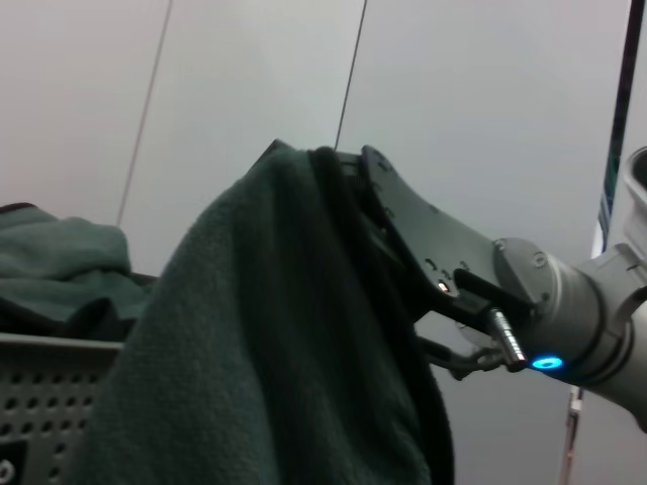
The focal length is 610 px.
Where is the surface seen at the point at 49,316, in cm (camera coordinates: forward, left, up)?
(31.7, 13.7, -3.6)

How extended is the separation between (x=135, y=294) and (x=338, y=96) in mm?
666

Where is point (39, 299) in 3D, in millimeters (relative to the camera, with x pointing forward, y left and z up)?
(332, 148, -29)

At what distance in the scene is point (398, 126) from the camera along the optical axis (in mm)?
950

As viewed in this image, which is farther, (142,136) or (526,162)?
(526,162)

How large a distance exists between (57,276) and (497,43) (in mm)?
756

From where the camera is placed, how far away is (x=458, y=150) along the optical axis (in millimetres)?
910

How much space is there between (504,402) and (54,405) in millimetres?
688

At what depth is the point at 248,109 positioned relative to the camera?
79.2 cm

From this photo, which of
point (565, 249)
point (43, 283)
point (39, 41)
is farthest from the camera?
point (565, 249)

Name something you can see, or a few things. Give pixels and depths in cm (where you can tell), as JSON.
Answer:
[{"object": "cloth", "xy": [61, 263], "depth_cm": 37.5}, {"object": "towel", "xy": [264, 334]}]

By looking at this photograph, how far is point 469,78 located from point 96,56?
551mm

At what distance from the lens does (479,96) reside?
2.988 feet

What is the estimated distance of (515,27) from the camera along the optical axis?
2.972 ft

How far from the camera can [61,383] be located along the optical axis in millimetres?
266

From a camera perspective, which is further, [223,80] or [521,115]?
[521,115]

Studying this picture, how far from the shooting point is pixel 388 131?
955 mm

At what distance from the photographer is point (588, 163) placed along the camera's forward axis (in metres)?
0.842
